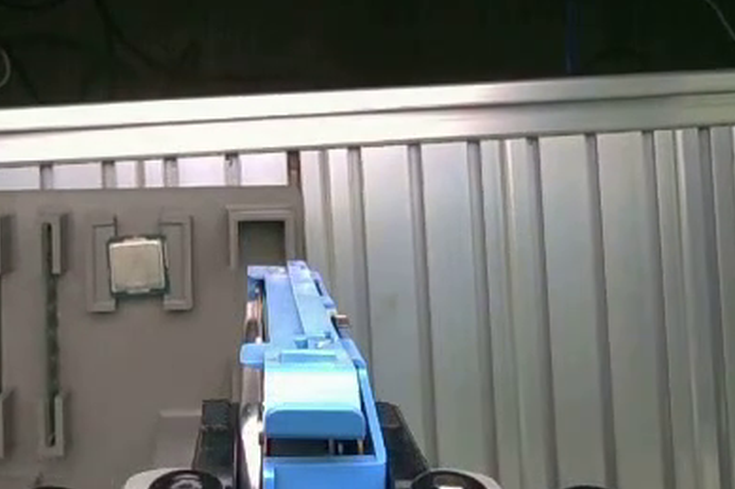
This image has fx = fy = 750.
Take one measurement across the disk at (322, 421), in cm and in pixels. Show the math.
Real size: about 2.6 cm
Edge pixels: (240, 421), (378, 421)
Size in pixels = 378 - 240 = 138 px
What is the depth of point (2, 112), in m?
0.479
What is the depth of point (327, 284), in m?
0.486
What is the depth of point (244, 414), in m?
0.140
